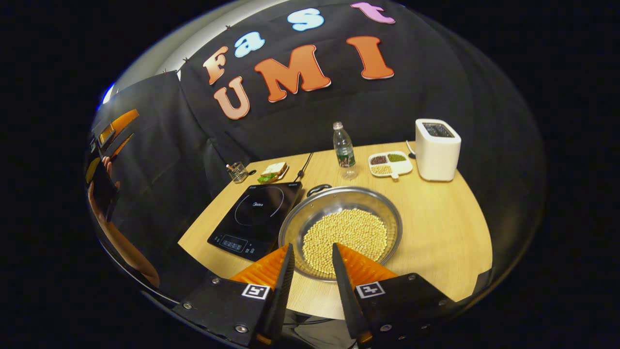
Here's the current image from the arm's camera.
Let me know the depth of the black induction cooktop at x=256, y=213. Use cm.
It's about 51 cm away.
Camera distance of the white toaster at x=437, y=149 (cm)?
Approximately 29 cm.
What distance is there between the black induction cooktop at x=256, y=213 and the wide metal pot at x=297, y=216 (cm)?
About 18 cm, straight-line.
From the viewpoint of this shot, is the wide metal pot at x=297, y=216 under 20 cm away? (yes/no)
No.
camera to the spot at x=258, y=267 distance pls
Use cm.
The camera is 10 cm from the spot at x=258, y=267.
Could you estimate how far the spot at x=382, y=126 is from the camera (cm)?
It's 67 cm away.
